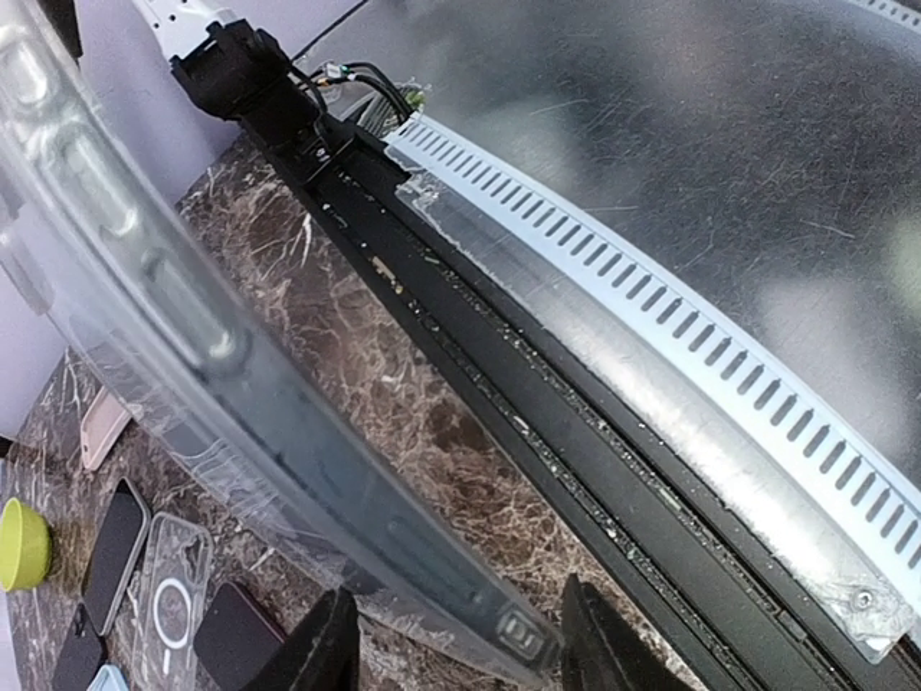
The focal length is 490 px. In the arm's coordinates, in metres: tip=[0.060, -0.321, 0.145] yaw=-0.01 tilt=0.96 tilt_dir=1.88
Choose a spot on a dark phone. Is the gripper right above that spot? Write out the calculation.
Dark phone: pixel (238, 639)
Where the gripper would land: (582, 586)
Error right in the picture ~ -0.213 m
Error up in the picture ~ -0.042 m
Picture right, in the arm's axes = (cos(yaw), sin(yaw)) = (cos(-0.01), sin(-0.01)) = (1.000, -0.010)
Picture up, in the arm's axes = (-sin(yaw), cos(yaw)) = (0.010, 1.000)
Move = error right * picture right + error up * picture up = -0.213 * (1.000, -0.010) + (-0.042) * (0.010, 1.000) = (-0.213, -0.040) m
Goal = tip + move = (0.060, -0.321) + (-0.213, -0.040) = (-0.153, -0.361) m
Length of the move = sqrt((-0.213)**2 + (-0.040)**2) = 0.217 m
Lined up (within 0.02 m)? 0.217 >= 0.02, so no
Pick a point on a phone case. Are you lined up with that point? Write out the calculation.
Phone case: pixel (177, 562)
Where the gripper would land: (582, 586)
Error right in the picture ~ -0.295 m
Error up in the picture ~ 0.004 m
Picture right, in the arm's axes = (cos(yaw), sin(yaw)) = (cos(-0.01), sin(-0.01)) = (1.000, -0.010)
Picture up, in the arm's axes = (-sin(yaw), cos(yaw)) = (0.010, 1.000)
Move = error right * picture right + error up * picture up = -0.295 * (1.000, -0.010) + 0.004 * (0.010, 1.000) = (-0.295, 0.007) m
Goal = tip + move = (0.060, -0.321) + (-0.295, 0.007) = (-0.235, -0.314) m
Length of the move = sqrt((-0.295)**2 + 0.007**2) = 0.295 m
Lined up (within 0.02 m)? 0.295 >= 0.02, so no
